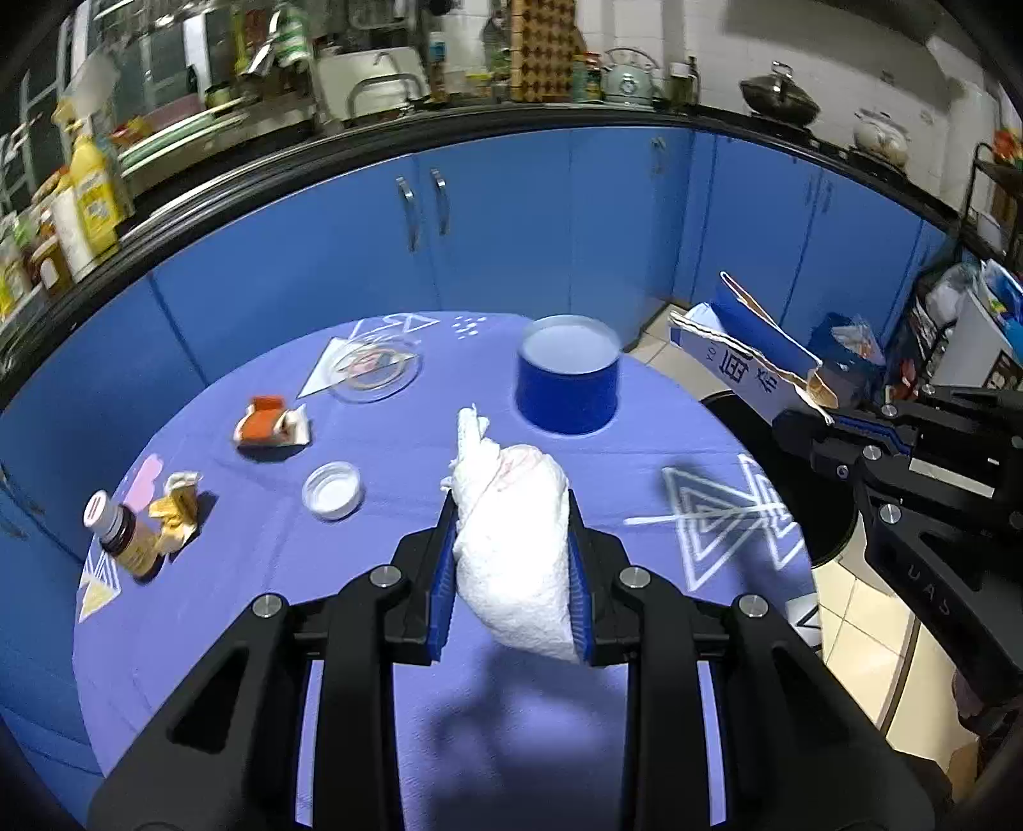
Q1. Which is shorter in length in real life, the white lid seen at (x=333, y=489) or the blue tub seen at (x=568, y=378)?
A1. white lid

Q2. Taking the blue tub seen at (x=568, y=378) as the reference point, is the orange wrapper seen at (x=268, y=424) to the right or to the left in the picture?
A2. left

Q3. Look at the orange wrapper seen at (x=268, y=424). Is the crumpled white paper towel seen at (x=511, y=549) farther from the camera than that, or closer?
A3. closer

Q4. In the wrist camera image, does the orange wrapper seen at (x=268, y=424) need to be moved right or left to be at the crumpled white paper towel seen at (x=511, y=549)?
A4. right

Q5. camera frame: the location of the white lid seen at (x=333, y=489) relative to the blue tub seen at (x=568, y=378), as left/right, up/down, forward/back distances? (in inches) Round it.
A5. 6 to the left, 3 down and 0 back

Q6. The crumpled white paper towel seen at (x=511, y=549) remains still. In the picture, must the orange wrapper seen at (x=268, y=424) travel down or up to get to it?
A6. down

